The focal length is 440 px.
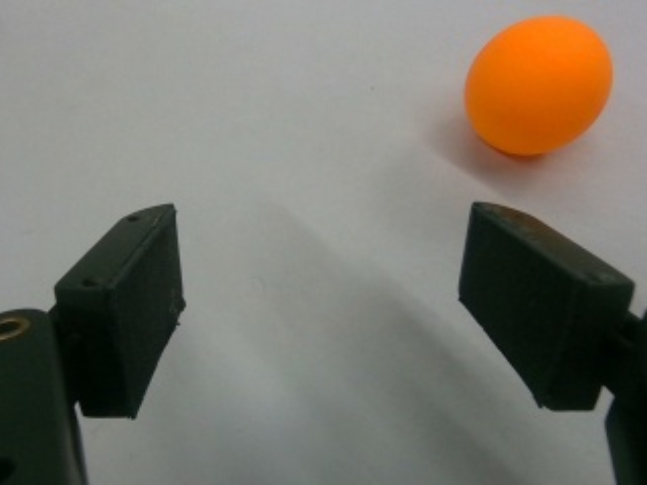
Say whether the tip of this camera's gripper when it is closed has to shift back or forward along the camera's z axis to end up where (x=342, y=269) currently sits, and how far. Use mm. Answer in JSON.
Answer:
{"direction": "forward", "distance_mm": 22}

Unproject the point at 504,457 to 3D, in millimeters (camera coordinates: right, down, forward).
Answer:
(43, 52, 108)

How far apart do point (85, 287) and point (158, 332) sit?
0.077 feet

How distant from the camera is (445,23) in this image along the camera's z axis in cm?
18.4

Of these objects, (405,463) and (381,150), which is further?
(381,150)

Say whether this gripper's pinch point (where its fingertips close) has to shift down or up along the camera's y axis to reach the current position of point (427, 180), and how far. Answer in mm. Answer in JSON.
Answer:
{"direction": "up", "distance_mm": 29}

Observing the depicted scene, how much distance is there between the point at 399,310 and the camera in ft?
0.417

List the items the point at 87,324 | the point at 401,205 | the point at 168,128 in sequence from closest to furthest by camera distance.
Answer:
the point at 87,324, the point at 401,205, the point at 168,128

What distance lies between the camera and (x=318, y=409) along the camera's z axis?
117 millimetres

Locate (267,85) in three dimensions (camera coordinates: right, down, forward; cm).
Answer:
(-2.3, -6.3, 17.5)

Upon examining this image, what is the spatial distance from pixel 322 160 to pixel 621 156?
0.098 metres

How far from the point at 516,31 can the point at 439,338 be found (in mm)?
94

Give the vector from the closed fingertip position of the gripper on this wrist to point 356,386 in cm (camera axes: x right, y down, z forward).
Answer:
(0.9, 3.0, 0.6)

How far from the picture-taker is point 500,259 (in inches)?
3.66

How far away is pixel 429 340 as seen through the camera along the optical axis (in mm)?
122

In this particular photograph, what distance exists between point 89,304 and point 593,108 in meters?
0.140

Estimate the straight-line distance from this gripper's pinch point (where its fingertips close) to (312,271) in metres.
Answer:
0.023

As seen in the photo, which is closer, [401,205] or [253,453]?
[253,453]

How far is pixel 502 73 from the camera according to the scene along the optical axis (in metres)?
0.134

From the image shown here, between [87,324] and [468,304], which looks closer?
[87,324]

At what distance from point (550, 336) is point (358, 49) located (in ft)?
0.469

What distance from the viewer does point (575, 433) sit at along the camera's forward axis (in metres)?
0.110

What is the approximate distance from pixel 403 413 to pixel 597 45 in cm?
11.7

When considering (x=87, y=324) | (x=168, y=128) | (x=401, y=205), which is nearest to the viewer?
(x=87, y=324)

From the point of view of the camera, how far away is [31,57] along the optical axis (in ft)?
0.666

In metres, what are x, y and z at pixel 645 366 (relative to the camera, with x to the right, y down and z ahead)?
(0.047, 0.018, 0.068)

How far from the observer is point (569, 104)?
13.0 centimetres
